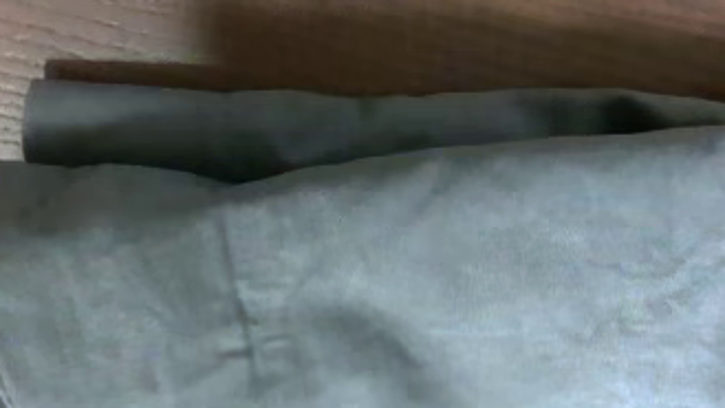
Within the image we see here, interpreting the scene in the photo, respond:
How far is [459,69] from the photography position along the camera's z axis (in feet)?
0.582

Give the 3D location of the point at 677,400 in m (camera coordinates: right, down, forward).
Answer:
(0.077, 0.049, 0.189)

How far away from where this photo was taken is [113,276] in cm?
14.7

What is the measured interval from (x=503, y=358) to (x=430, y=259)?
33mm

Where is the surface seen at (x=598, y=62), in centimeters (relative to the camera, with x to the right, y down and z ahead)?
(5.7, -3.4, 18.3)

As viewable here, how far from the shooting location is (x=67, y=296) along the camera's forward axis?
0.145 m

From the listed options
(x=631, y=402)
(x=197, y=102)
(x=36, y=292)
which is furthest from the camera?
(x=631, y=402)

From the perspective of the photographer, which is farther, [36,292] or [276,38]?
[276,38]

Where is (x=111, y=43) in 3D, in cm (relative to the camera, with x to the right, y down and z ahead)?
(-5.9, -3.8, 16.1)

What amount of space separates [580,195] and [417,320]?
0.046 meters

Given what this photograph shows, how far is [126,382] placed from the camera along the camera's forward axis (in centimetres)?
15.2

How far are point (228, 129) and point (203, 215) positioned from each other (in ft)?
0.086

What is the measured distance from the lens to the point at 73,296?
0.145 metres

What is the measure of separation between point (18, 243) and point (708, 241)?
0.507 feet

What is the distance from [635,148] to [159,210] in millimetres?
106

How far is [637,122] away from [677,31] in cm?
2.5

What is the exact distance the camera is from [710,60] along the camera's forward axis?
0.615 ft

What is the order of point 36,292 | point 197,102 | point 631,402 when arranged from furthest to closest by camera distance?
point 631,402 → point 197,102 → point 36,292

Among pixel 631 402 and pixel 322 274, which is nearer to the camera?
pixel 322 274

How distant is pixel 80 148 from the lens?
16.2 cm

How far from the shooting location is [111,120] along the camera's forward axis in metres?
0.162

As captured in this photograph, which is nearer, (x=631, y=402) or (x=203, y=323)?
(x=203, y=323)

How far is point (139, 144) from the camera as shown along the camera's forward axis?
0.537 ft
